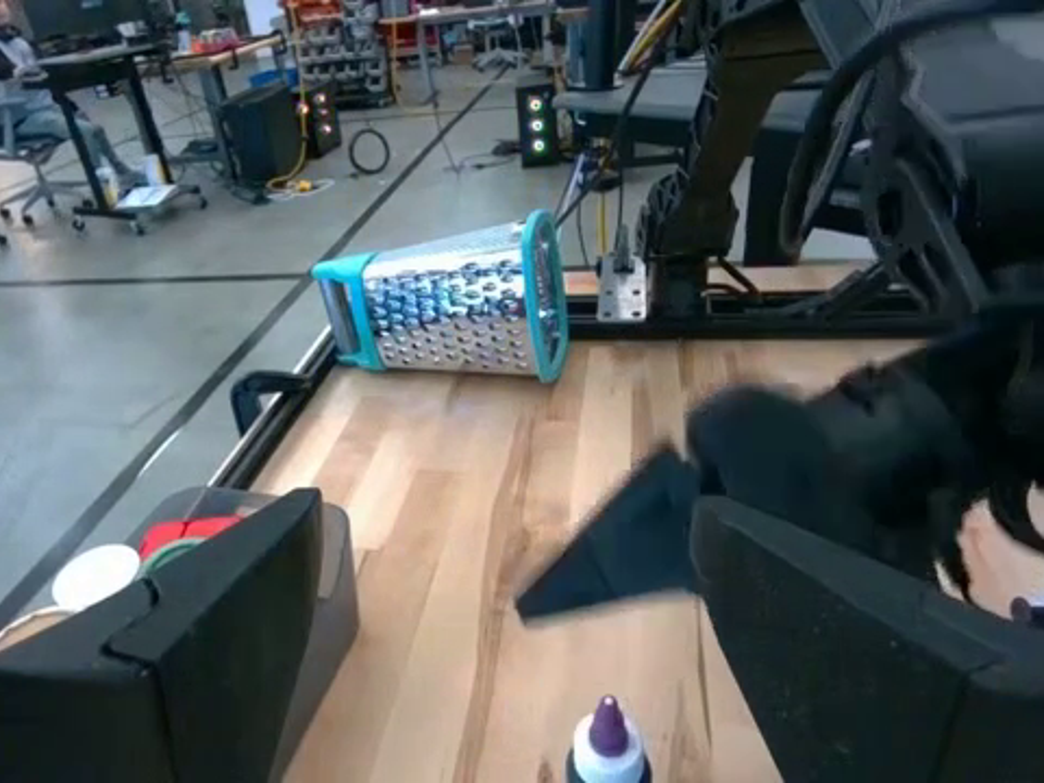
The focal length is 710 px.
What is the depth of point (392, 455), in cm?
62.0
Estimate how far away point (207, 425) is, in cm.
231.4
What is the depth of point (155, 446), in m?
2.25
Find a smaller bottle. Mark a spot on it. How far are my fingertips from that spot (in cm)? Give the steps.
Where the fingertips would meet: at (510, 522), depth ≈ 11.0 cm
Smaller bottle: at (610, 747), depth ≈ 27.0 cm
Ahead = object depth - fingertip depth = 27.0 - 11.0 = 16.0 cm
Right of the fingertips ≈ 5.3 cm
Down from the fingertips ≈ 11.5 cm
Straight-line distance = sqrt(ahead^2 + right^2 + down^2) = sqrt(16.0^2 + 5.3^2 + 11.5^2) = 20.4 cm
